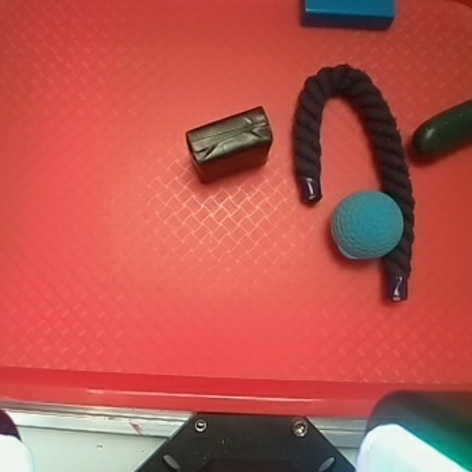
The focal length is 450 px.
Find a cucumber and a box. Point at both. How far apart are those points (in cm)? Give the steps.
Cucumber: at (463, 123), depth ≈ 27.1 cm
Box: at (231, 143), depth ≈ 25.6 cm
Offset in the image plane ≈ 15.1 cm
Depth offset = 27.1 − 25.6 = 1.5 cm
Distance = √(offset in the image plane² + depth offset²) = √(15.1² + 1.5²) = 15.2 cm
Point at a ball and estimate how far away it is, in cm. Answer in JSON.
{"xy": [366, 225], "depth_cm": 25.4}
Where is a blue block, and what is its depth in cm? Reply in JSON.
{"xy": [349, 2], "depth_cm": 28.9}
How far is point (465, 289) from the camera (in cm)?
28.1
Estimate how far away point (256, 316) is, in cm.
28.3
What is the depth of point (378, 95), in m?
0.283
